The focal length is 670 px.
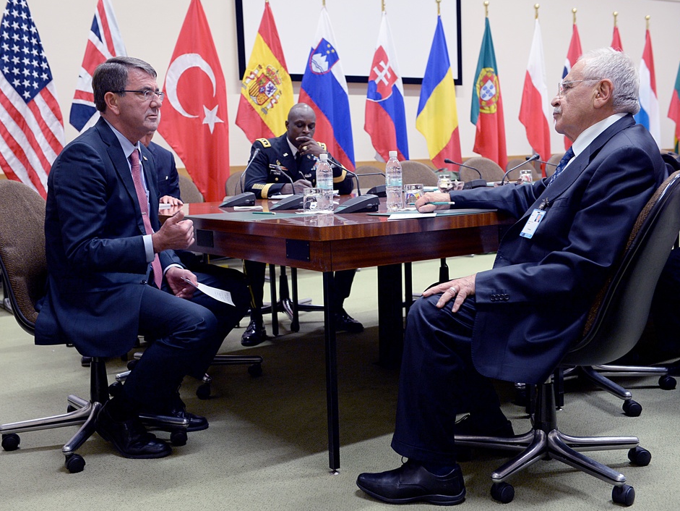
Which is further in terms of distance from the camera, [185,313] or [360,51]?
[360,51]

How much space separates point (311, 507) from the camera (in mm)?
1670

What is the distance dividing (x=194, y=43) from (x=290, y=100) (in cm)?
88

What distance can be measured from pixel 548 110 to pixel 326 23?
317cm

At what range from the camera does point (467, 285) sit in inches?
65.4

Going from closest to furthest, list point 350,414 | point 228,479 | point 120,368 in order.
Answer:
point 228,479, point 350,414, point 120,368

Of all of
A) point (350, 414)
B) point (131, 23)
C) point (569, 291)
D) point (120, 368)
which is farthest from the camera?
point (131, 23)

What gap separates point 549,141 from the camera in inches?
274

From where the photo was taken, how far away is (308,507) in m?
1.67

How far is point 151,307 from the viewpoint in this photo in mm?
1975

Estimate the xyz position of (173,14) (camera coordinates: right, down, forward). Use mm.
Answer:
(-1480, -2130, 5978)

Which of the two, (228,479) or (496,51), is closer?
(228,479)

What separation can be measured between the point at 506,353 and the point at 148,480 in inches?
40.7

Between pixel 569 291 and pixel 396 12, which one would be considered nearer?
pixel 569 291

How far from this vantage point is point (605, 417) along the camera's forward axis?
7.37 feet

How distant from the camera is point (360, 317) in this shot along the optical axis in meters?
4.01

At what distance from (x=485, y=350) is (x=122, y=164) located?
122cm

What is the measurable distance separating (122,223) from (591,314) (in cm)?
136

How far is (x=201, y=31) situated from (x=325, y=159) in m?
3.16

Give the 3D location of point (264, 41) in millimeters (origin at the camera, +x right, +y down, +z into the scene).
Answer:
(-632, -1777, 5619)

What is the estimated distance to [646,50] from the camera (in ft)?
24.5

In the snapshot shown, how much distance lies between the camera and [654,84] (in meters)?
7.56

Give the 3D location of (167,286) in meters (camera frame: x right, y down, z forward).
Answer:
(-0.60, 0.11, 2.34)
